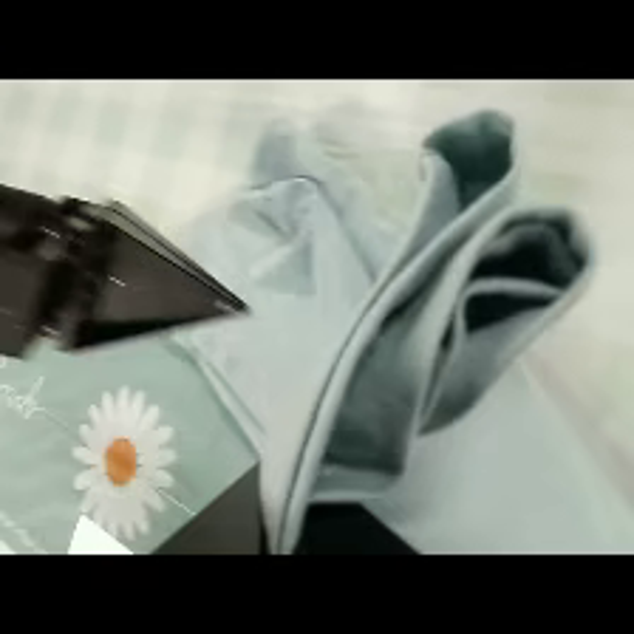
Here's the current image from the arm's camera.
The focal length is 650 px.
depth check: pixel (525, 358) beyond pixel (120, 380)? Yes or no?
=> no
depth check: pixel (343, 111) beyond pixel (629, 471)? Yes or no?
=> yes
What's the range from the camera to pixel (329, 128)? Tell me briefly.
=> Depth: 45.6 cm.
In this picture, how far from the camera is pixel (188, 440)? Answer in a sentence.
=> I'd estimate 49.8 cm.
